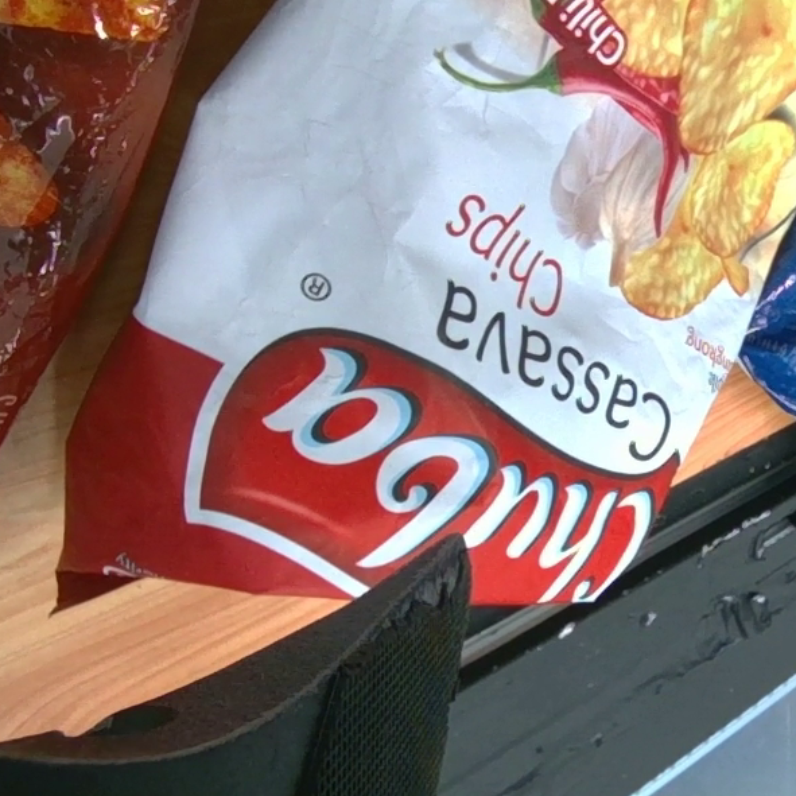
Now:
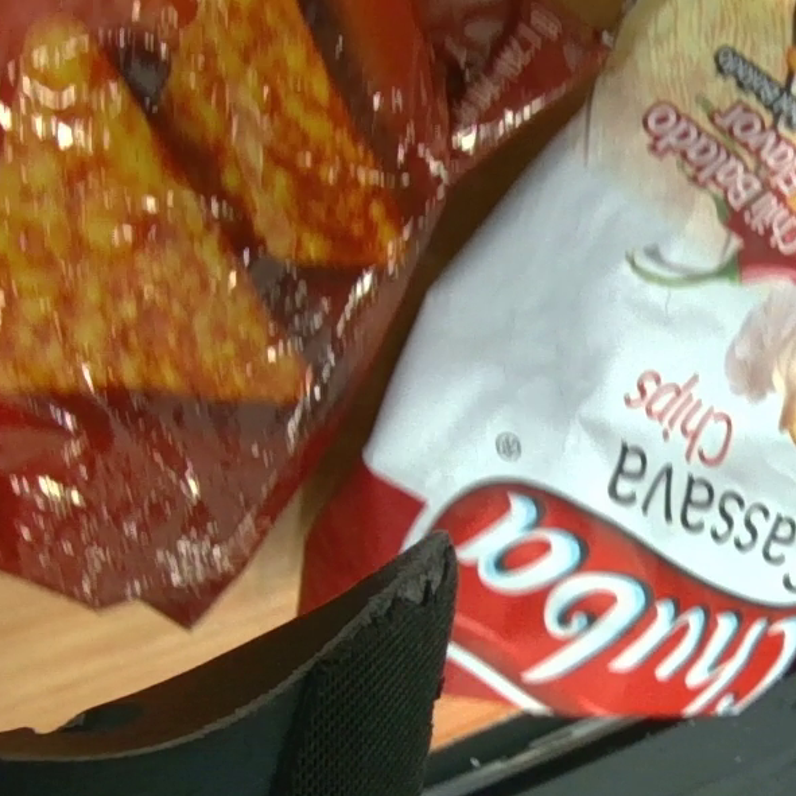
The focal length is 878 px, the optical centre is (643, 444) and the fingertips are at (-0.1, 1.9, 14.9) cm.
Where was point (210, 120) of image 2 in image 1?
out of view
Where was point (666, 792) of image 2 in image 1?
[519, 729]
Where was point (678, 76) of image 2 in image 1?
out of view
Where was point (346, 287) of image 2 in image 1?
[94, 75]
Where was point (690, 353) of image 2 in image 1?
[514, 175]
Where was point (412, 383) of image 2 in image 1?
[191, 213]
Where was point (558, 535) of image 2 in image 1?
[384, 394]
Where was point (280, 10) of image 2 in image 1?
out of view
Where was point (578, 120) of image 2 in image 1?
out of view
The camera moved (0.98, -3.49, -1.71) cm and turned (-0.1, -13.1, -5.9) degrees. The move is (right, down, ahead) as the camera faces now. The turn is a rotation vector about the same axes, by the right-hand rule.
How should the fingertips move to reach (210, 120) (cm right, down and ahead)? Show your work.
Same point in image 1: out of view, so can't triangulate
Estimated depth: about 14.3 cm
Right of the camera = (x - centre x) * depth / focal length = (210 - 643) * 14.3 / 878 = -7.1 cm
Down from the camera = (y - centre y) * depth / focal length = (120 - 444) * 14.3 / 878 = -5.3 cm
Offset = (right, down, depth) - fingertips = (-7.1, -5.3, 14.3) - (-0.1, 1.9, 14.9) = (-7.0, -7.2, -0.6) cm
Between the fingers? no
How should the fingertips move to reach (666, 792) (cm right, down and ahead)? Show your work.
Same point in image 1: (519, 729)
Lens distortion: small
With the camera's turn undone = (519, 729) rotated by (0.1, 13.1, 5.9) degrees = (692, 721)
Parallax in y = 721 - 792 = -71 px
Pixels from centre = 721 - 444 = 277 px
Depth = (focal length * move down - pixels from centre * move ahead) / parallax = (878 * (-3.49) - 277 * (-1.71)) / (-71) = (-3064.22 - (-473.67)) / (-71) = -2590.55 / (-71) = 36.5 cm
Right of the camera = (x - centre x) * depth / focal length = (666 - 643) * 36.5 / 878 = 1.0 cm
Down from the camera = (y - centre y) * depth / focal length = (792 - 444) * 36.5 / 878 = 14.5 cm
Offset = (right, down, depth) - fingertips = (1.0, 14.5, 36.5) - (-0.1, 1.9, 14.9) = (1.1, 12.6, 21.6) cm
Between the fingers? no
